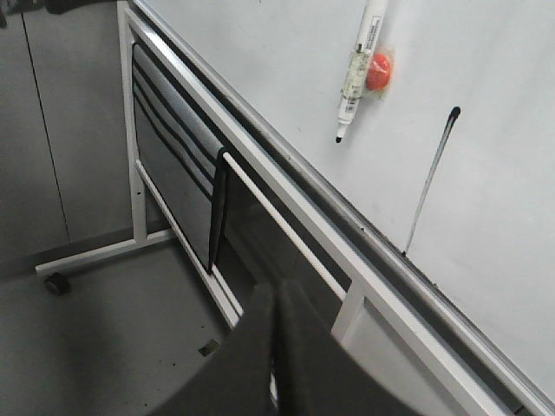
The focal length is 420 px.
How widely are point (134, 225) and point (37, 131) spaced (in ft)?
1.243

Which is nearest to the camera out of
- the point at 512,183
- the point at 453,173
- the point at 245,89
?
the point at 512,183

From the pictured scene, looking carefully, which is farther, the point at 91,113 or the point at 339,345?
the point at 91,113

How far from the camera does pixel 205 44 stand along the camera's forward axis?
588 mm

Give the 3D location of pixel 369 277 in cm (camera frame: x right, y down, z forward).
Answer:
(8.6, 7.6, 41.1)

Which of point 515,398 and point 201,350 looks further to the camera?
point 201,350

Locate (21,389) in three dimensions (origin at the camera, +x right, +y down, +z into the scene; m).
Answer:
(-0.592, 0.435, 0.973)

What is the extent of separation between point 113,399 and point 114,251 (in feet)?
1.343

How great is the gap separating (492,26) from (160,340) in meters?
1.072

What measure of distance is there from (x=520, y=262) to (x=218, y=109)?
17.50 inches

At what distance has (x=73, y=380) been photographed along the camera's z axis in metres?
1.004

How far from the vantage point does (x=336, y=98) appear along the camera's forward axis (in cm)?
38.8

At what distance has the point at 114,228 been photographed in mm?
1207

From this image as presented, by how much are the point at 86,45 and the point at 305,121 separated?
64.1cm

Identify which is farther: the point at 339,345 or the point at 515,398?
the point at 515,398

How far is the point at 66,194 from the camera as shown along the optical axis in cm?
106.3

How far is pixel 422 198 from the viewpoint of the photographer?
1.085 feet

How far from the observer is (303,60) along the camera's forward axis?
0.413 meters

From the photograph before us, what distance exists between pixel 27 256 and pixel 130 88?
55.5cm

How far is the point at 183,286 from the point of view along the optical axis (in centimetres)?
124.6

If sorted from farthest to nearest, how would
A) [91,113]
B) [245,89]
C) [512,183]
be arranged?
[91,113]
[245,89]
[512,183]

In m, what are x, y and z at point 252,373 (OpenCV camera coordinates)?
(-0.005, 0.029, 0.071)

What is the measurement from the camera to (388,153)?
0.350 meters
